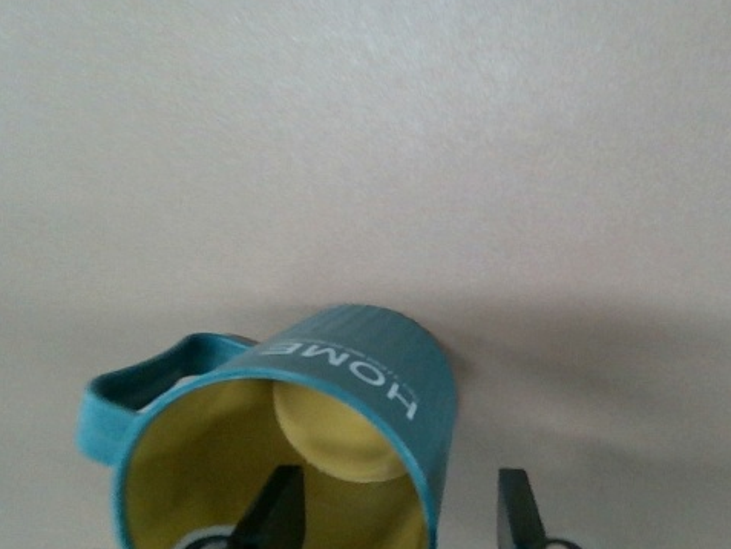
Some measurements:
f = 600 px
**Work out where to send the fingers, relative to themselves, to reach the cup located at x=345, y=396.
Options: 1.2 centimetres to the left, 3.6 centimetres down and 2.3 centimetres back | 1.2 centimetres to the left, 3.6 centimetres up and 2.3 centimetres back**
1.2 centimetres to the left, 3.6 centimetres up and 2.3 centimetres back

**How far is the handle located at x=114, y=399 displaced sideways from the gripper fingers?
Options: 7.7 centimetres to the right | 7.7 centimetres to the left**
7.7 centimetres to the left

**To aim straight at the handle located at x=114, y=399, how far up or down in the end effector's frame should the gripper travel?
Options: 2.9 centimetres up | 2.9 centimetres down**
2.9 centimetres up

